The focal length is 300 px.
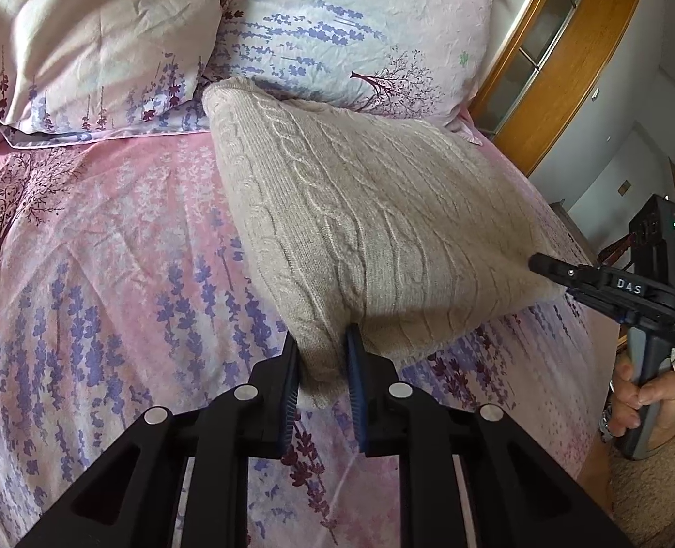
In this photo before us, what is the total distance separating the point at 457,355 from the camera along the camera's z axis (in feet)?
0.657

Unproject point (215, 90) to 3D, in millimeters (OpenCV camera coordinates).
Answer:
(-91, -139, 179)

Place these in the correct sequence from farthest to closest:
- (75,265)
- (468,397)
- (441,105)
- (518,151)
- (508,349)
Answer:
(518,151), (441,105), (508,349), (468,397), (75,265)

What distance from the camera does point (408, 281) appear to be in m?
0.134

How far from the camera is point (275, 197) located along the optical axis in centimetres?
13.0

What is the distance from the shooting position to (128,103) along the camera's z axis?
15.5 cm

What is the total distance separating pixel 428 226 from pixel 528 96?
1.659m

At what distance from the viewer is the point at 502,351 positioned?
22.2cm

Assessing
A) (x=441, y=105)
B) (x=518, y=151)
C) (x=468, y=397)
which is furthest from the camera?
(x=518, y=151)

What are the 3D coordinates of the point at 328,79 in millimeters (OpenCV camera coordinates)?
(-7, -196, 253)

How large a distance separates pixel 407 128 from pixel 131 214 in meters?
0.263

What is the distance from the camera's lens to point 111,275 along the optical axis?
4.93 inches

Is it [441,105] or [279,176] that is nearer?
[279,176]

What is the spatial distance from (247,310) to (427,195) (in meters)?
0.133

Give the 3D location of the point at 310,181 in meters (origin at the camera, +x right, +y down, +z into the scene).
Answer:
(-0.013, -0.045, 0.137)

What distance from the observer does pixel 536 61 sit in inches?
40.48

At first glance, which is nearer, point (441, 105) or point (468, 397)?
point (468, 397)

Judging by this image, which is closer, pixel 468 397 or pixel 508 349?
pixel 468 397

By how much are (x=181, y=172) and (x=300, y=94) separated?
15.1 centimetres

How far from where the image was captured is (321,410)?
142 mm

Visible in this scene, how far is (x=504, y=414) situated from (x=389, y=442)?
3.2cm

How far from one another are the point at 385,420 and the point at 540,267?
209 millimetres

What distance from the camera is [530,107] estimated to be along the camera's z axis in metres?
1.130
